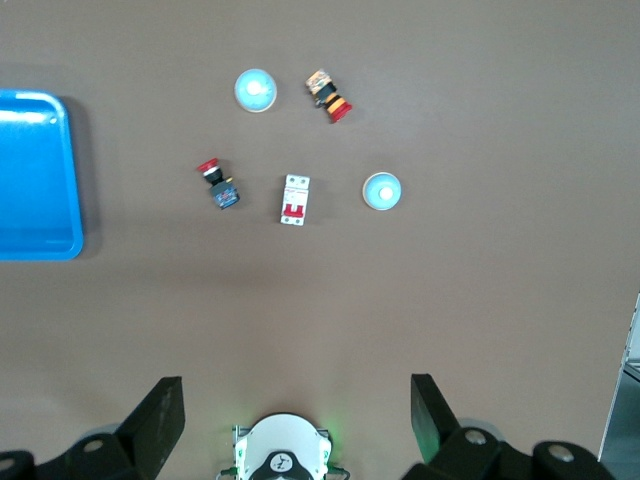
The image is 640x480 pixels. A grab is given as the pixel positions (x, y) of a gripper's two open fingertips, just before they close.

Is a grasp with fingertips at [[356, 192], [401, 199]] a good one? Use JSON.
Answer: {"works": true}

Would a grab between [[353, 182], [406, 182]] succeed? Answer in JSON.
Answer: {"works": true}

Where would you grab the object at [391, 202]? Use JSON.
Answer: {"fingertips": [[368, 211], [392, 168]]}

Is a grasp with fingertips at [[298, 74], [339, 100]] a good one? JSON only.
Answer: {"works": false, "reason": "finger_hits_object"}

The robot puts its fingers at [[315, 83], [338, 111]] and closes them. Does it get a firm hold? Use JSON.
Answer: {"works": false, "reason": "too_narrow"}

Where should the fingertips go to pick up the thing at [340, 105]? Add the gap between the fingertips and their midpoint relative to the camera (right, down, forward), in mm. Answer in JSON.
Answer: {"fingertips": [[313, 109], [340, 85]], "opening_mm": 56, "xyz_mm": [7, -228, 612]}

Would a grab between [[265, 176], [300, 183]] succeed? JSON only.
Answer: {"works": false, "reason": "finger_hits_object"}

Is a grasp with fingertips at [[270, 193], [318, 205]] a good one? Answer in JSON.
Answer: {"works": true}

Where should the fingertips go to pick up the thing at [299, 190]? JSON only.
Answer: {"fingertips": [[277, 197], [312, 202]]}

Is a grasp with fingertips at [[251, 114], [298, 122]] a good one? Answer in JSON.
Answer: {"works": false, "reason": "slips"}

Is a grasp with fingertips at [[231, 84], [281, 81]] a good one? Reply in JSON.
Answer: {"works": true}

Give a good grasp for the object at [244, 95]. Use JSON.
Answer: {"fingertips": [[237, 108], [276, 74]]}

